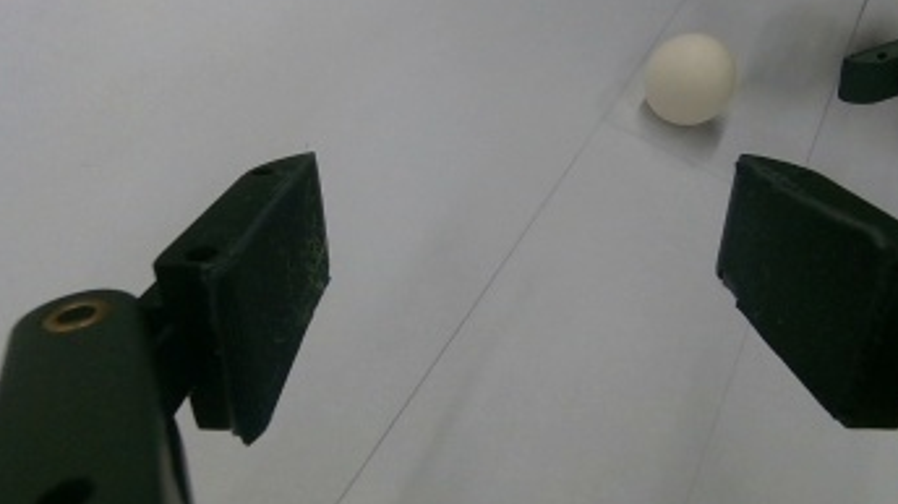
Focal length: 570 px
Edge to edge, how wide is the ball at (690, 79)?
3.8 centimeters
